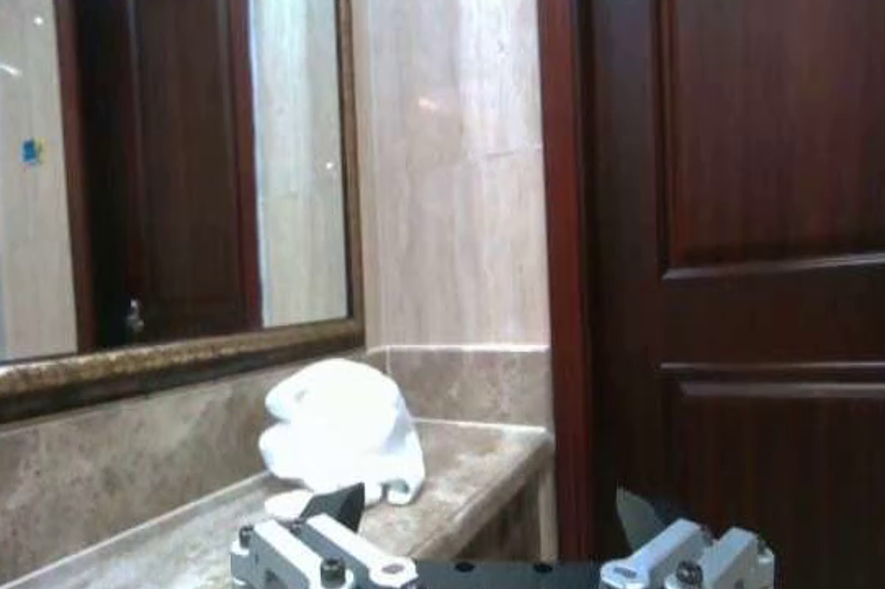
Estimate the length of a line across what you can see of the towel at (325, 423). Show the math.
True size ≈ 23.6 cm
Edge pixels: (267, 410), (422, 447)
Size in pixels = √((422 - 267)² + (447 - 410)²) = 159 px
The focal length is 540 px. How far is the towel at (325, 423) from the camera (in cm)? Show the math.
Distance = focal length × true size / size in pixels = 540 × 23.6 / 159 = 80.2 cm
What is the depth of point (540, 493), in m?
1.026
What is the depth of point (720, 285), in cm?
98.1
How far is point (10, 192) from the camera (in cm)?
165.7
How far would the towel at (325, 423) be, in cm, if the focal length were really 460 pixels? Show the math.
Distance = focal length × true size / size in pixels = 460 × 23.6 / 159 = 68.3 cm
